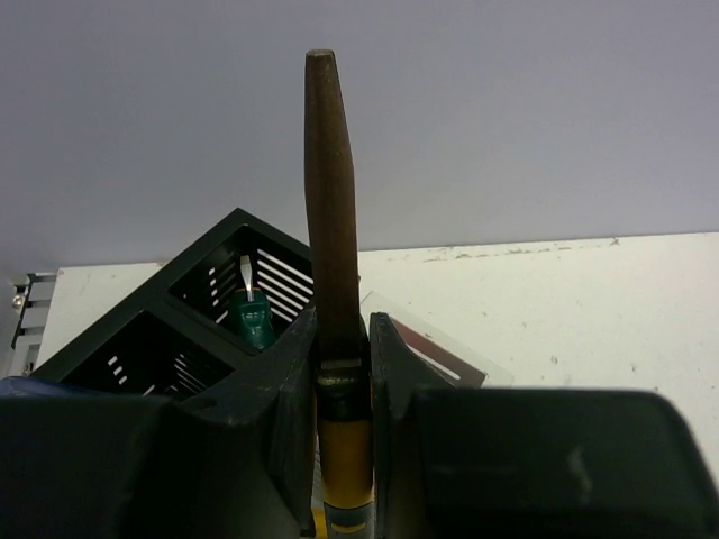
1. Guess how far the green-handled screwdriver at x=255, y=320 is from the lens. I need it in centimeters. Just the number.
31.0
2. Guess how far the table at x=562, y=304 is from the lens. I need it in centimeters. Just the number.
49.4
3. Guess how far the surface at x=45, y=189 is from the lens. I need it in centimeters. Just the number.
35.4
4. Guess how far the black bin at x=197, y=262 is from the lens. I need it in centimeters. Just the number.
28.6
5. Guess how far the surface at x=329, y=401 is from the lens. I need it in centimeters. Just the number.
11.0
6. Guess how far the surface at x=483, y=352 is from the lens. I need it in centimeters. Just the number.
43.6
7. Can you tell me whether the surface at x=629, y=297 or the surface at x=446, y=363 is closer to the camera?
surface at x=446, y=363
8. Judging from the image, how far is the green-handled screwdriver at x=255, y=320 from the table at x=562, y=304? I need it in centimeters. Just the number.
35.3
